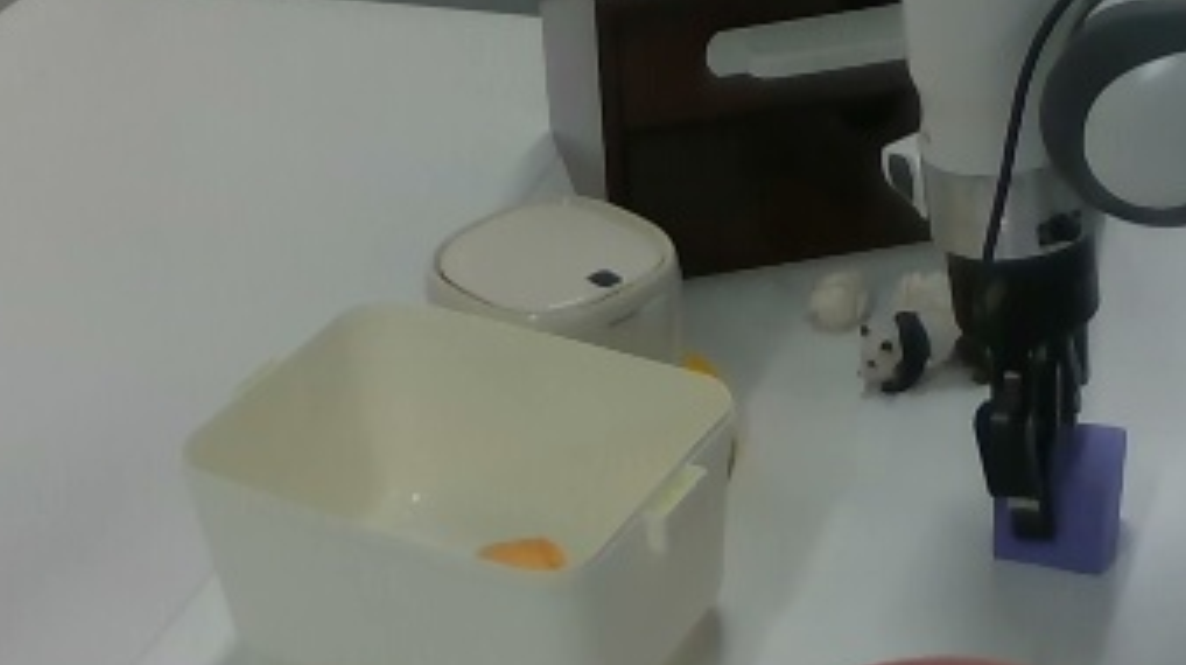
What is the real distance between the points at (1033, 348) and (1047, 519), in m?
0.11
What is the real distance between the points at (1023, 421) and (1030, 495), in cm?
4.9
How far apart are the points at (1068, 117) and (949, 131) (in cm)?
11.6
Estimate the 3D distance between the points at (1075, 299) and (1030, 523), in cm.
13.1
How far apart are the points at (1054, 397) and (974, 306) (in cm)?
6.9
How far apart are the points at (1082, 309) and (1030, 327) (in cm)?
2.9
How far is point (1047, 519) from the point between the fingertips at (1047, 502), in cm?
3.9
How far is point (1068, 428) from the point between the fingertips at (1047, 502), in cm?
4.2
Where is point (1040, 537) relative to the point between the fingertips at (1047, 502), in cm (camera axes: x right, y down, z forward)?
-1.1, 1.9, -3.6
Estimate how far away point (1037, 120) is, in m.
1.00
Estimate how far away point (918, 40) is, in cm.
99.5
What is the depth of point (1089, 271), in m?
1.07
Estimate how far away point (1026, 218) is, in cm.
102.4
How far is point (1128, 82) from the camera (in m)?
0.88
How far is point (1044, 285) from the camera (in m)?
1.05
